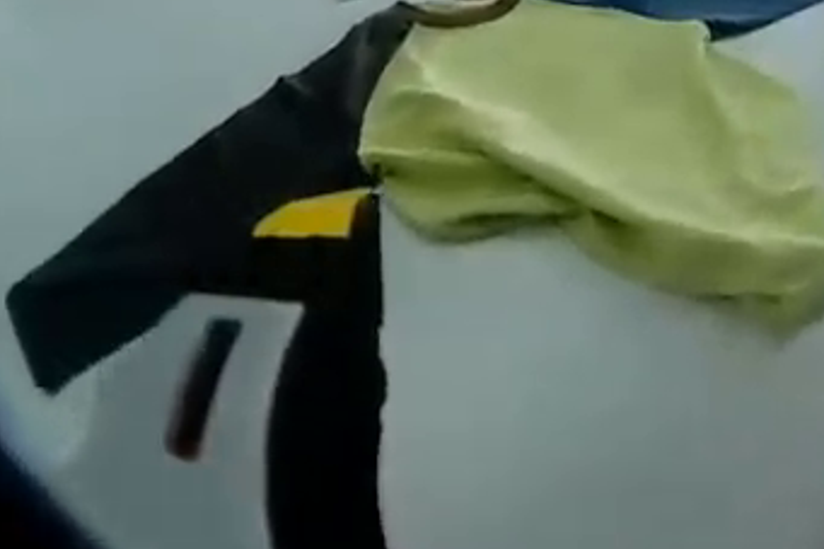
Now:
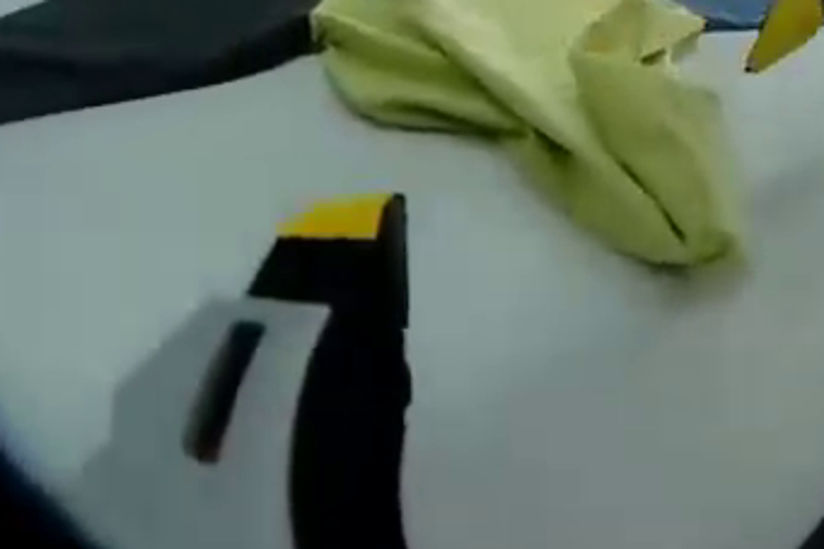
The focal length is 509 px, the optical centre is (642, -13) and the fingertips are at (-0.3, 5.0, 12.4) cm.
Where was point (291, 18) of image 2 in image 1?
[338, 159]
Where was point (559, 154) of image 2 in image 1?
[622, 227]
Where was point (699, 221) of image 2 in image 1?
[783, 256]
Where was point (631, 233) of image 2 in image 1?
[714, 285]
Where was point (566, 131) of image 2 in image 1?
[623, 202]
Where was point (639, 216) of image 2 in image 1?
[718, 267]
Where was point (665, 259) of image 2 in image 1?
[755, 302]
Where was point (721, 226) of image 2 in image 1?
[807, 254]
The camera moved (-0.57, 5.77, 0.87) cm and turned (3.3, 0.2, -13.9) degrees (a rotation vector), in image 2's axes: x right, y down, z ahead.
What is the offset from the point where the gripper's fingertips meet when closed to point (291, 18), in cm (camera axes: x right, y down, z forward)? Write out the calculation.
In image 1: (338, 159)
Lens distortion: too large to triangulate
Depth ≈ 25.5 cm
Right of the camera ≈ -21.3 cm
Down from the camera ≈ 1.8 cm
From the fingertips = (right, down, depth) − fingertips = (-21.3, 1.8, 25.5) − (-0.3, 5.0, 12.4) = (-21.0, -3.2, 13.1) cm
Would the fingertips close on that exact spot? no
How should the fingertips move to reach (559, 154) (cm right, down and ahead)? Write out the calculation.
In image 1: (622, 227)
Lens distortion: too large to triangulate
Depth ≈ 24.5 cm
Right of the camera ≈ -4.2 cm
Down from the camera ≈ 8.4 cm
From the fingertips = (right, down, depth) − fingertips = (-4.2, 8.4, 24.5) − (-0.3, 5.0, 12.4) = (-3.9, 3.4, 12.1) cm
Would the fingertips close on that exact spot? no
